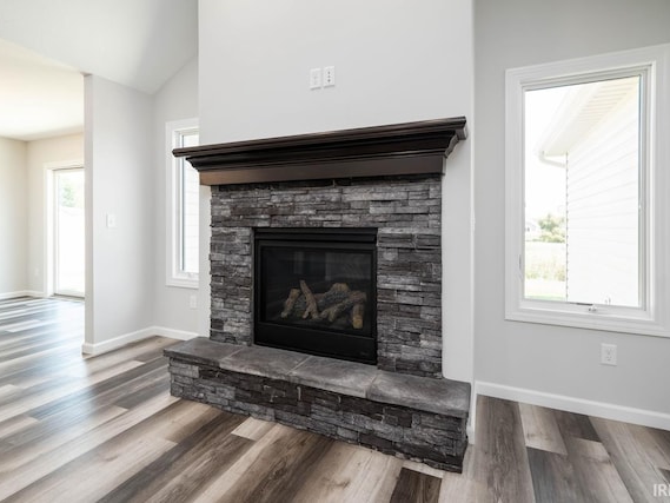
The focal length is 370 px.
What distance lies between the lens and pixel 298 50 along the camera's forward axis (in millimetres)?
2344

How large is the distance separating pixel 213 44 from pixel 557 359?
311 centimetres

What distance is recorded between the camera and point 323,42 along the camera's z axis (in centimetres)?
228

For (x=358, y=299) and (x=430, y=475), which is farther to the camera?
(x=358, y=299)

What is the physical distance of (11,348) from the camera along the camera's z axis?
333cm

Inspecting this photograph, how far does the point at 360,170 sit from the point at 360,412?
1293 mm

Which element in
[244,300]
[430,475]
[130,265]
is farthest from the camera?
[130,265]

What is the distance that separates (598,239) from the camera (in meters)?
2.35

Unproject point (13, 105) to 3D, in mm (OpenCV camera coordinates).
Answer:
(-3627, -1646, 4124)

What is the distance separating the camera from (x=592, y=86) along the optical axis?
7.68 feet

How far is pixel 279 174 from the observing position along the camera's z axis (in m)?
2.32

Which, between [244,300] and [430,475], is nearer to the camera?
[430,475]

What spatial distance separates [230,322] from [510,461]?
181 cm

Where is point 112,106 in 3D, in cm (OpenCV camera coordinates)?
(-201, -131, 333)

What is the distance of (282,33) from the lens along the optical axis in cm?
240

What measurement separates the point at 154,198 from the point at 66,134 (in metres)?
3.08

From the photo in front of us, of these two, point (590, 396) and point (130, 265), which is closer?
point (590, 396)

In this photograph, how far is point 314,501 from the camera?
1526 mm

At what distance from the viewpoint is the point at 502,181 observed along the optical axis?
8.19 feet

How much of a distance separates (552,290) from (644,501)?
1.18 m

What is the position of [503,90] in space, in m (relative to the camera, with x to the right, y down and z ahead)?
(1.10, -1.05, 2.47)

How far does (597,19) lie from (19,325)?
5.84 meters

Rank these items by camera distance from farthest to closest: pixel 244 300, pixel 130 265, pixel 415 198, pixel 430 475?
pixel 130 265 > pixel 244 300 > pixel 415 198 > pixel 430 475
